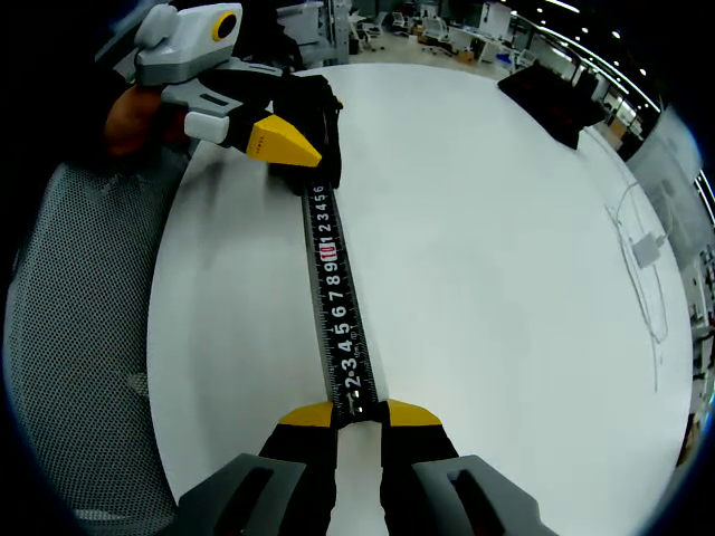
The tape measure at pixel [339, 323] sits 11.9 cm from the camera.
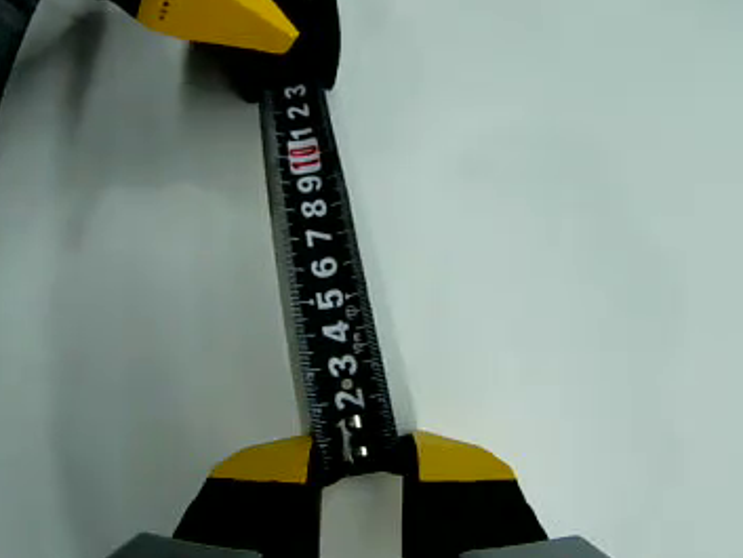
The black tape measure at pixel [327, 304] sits 11.8 cm from the camera.
